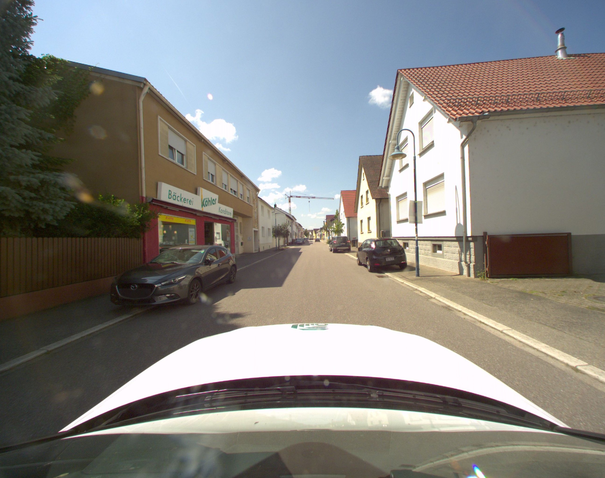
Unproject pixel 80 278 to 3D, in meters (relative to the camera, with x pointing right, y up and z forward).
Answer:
(-6.17, -1.09, 6.18)

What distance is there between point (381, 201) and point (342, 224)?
56.7 feet

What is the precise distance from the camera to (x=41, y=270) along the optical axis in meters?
5.28

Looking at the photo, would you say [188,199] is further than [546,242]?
Yes

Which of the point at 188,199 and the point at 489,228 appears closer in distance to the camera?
the point at 489,228

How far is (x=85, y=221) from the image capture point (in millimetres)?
6493

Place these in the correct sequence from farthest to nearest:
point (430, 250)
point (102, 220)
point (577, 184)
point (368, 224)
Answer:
point (368, 224) → point (430, 250) → point (577, 184) → point (102, 220)

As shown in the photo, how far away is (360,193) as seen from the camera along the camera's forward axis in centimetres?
2574

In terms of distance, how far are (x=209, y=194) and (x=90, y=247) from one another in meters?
7.84

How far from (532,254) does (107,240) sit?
1333cm

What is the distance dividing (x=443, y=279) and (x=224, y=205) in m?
14.2

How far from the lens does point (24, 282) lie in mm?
4958

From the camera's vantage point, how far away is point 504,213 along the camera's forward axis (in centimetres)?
734

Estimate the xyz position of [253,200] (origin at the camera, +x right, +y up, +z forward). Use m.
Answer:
(-6.11, 4.20, 26.15)

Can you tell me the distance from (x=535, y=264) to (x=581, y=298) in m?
2.59

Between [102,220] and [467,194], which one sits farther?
[467,194]

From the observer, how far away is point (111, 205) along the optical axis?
6.60m

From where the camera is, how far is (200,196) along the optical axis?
41.9 ft

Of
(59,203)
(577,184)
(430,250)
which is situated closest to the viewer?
(59,203)

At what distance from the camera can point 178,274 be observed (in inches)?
211

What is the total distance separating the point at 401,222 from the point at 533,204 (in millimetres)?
6272

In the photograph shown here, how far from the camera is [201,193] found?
12.8 meters

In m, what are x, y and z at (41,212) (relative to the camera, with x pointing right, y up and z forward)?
(-5.21, 0.50, 4.44)
